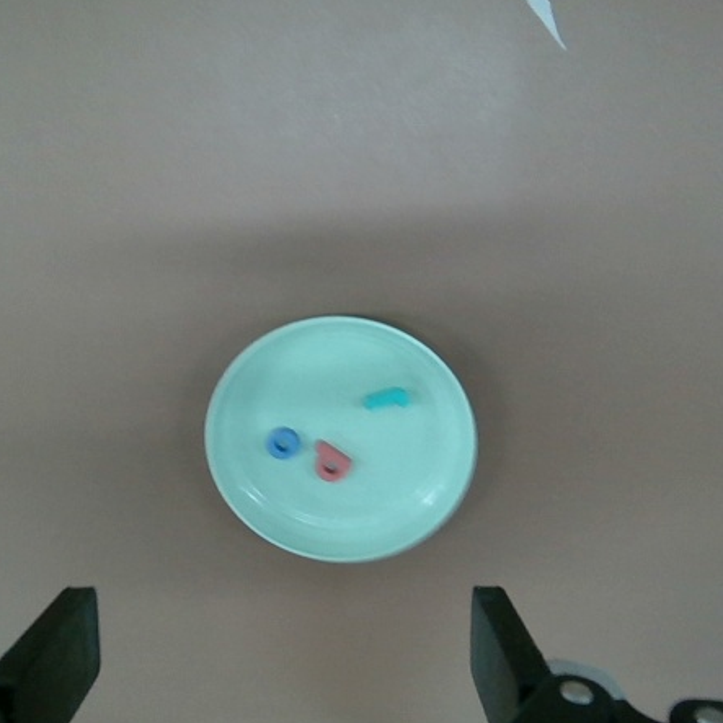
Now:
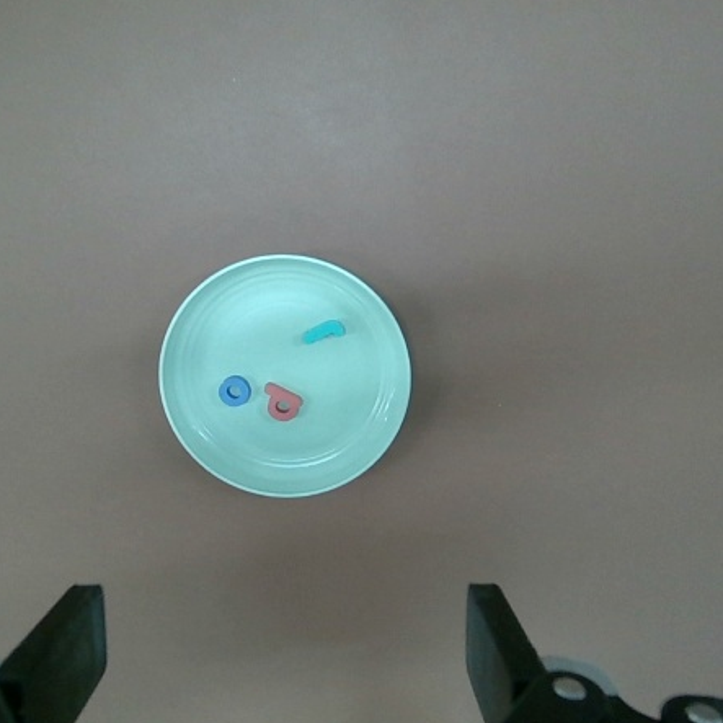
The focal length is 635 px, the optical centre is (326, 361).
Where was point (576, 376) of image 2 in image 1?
[644, 478]
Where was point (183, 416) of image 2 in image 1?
[226, 465]
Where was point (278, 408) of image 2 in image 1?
[326, 468]
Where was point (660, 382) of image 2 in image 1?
out of view
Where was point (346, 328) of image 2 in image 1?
[411, 398]
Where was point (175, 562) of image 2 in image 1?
[194, 598]
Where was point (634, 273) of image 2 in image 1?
out of view
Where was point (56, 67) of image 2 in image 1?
[139, 75]
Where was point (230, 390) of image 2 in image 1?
[278, 442]
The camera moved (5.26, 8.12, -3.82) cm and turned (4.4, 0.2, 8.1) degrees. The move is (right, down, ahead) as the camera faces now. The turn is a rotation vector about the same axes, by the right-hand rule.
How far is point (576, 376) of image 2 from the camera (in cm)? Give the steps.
Match in image 1: (644, 478)
Lens distortion: small
With the camera's turn undone = (644, 478) rotated by (-4.4, -0.2, -8.1) degrees = (663, 482)
Shift in y = 482 - 376 = 106 px
Pixels from centre = 482 - 361 = 121 px
Depth = (focal length * move down - pixels from centre * move ahead) / shift = (635 * 8.12 - 121 * (-3.82)) / 106 = (5156.2 - (-462.22)) / 106 = 5618.42 / 106 = 53.0 cm
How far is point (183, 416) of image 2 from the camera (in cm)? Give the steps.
Match in image 1: (226, 465)
Lens distortion: small
With the camera's turn undone = (226, 465) rotated by (-4.4, -0.2, -8.1) degrees = (241, 529)
Shift in y = 529 - 416 = 113 px
Pixels from centre = 529 - 361 = 168 px
Depth = (focal length * move down - pixels from centre * move ahead) / shift = (635 * 8.12 - 168 * (-3.82)) / 113 = (5156.2 - (-641.76)) / 113 = 5797.96 / 113 = 51.3 cm
